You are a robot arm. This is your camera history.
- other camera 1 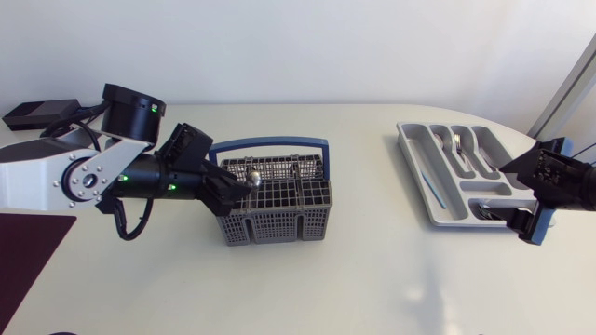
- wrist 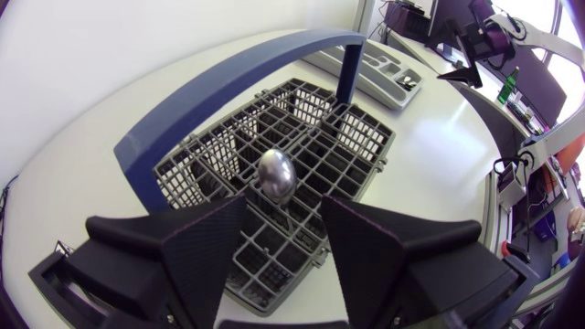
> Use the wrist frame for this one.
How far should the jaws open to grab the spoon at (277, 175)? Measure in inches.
0.9 in
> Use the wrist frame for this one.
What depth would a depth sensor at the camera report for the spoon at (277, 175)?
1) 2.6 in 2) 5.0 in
2) 5.0 in
